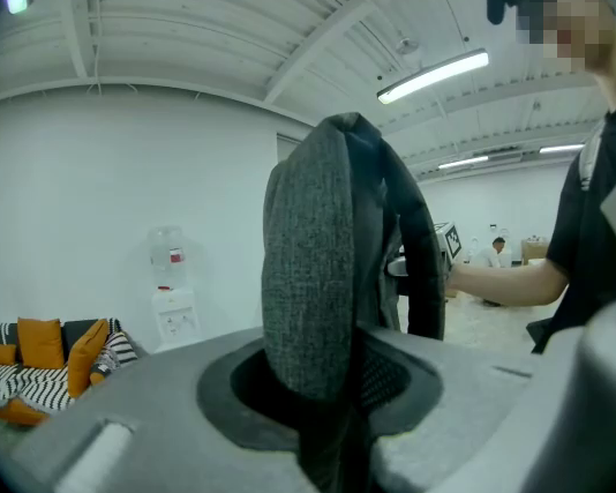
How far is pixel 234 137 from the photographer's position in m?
1.600

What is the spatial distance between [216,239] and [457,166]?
5.650 meters

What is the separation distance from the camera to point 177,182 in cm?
129.5

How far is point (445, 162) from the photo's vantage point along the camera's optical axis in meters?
3.221

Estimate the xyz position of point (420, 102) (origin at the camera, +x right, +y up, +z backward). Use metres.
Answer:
(1.551, 2.011, -1.703)

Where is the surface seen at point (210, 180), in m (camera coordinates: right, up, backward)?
(-0.932, 0.617, -1.482)

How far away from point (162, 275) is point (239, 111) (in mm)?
1839

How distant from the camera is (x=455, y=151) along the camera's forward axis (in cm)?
277.1

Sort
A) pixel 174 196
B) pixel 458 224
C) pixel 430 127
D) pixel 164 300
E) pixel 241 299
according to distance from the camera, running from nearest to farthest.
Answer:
pixel 164 300 < pixel 174 196 < pixel 241 299 < pixel 430 127 < pixel 458 224

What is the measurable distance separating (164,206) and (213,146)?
2.473 ft

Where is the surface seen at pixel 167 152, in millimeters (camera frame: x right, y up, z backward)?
(-1275, 825, -1216)

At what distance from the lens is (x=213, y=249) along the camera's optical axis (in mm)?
1514

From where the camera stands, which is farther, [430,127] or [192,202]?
[430,127]

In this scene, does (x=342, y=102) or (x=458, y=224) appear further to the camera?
(x=458, y=224)

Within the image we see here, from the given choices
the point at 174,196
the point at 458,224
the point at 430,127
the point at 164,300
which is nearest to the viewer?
the point at 164,300

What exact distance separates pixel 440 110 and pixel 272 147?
2.463 meters

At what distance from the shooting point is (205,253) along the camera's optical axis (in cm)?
146.6

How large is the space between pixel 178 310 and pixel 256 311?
83.3 cm

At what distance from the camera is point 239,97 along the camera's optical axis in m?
1.433

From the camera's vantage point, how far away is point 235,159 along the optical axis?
64.08 inches

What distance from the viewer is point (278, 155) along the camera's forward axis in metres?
2.091

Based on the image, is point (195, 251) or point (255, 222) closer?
point (195, 251)

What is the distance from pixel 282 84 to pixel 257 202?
130.1 cm
